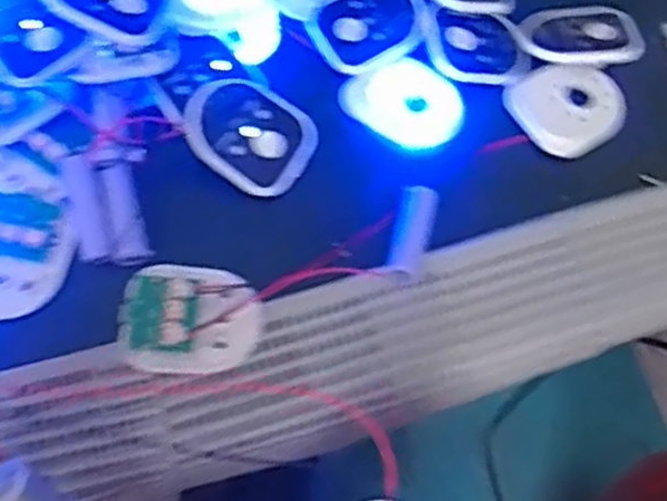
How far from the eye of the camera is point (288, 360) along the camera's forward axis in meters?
0.362

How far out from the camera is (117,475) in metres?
0.335

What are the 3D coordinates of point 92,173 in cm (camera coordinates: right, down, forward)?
(-11.3, -3.6, 37.9)

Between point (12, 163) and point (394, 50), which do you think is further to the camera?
point (394, 50)

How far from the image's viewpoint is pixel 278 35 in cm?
42.8

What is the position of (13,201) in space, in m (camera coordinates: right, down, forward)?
(-0.145, -0.022, 0.369)

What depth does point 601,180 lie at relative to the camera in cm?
42.1

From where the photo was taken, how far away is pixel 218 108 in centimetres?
39.1

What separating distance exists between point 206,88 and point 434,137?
0.116m

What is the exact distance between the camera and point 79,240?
0.367 metres

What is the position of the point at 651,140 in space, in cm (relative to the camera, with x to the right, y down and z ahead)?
(16.7, -5.8, 43.4)

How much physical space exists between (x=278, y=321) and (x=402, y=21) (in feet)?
0.571

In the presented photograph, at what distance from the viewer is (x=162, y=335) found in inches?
13.60

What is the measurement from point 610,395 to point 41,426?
828 millimetres

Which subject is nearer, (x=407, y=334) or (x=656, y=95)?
(x=407, y=334)

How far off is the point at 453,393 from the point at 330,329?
0.067 metres

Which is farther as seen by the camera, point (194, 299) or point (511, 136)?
point (511, 136)

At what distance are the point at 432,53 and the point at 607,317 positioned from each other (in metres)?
0.158

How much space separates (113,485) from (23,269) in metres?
0.102

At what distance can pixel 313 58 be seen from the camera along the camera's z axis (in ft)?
1.402

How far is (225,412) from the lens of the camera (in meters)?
0.349
